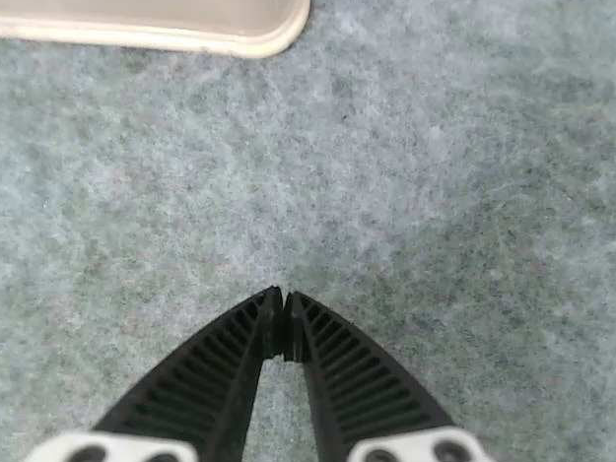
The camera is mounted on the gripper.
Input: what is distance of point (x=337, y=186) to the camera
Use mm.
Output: I'd estimate 148 mm.
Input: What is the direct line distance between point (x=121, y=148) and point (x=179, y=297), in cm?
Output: It's about 5.4 cm.
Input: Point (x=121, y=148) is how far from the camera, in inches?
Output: Maybe 6.0 in.
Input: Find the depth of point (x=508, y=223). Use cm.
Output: 14.4 cm or so.
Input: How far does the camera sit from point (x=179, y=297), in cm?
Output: Close to 14.7 cm.
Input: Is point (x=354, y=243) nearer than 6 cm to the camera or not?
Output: No
